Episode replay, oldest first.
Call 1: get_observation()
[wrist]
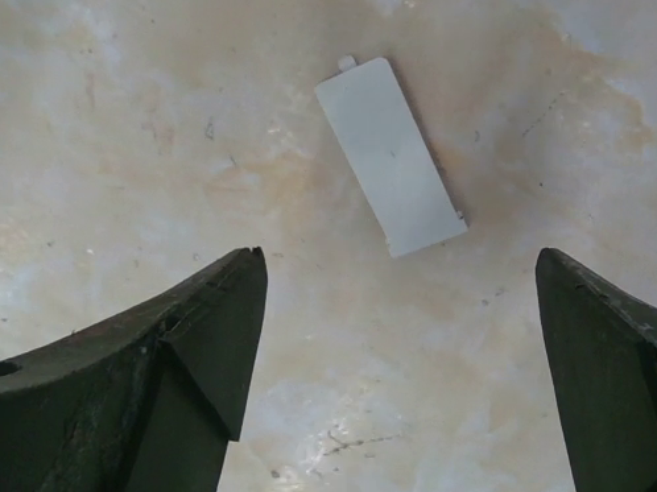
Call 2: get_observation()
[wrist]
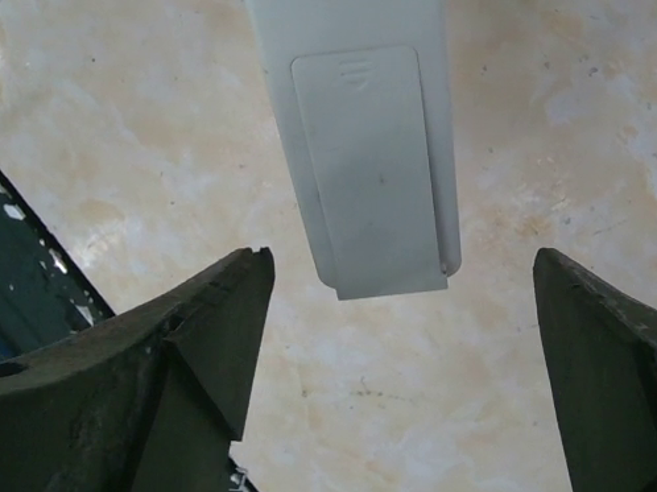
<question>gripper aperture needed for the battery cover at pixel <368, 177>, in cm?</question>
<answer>2.4cm</answer>
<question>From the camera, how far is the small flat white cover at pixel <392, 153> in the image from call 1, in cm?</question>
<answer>17.8cm</answer>
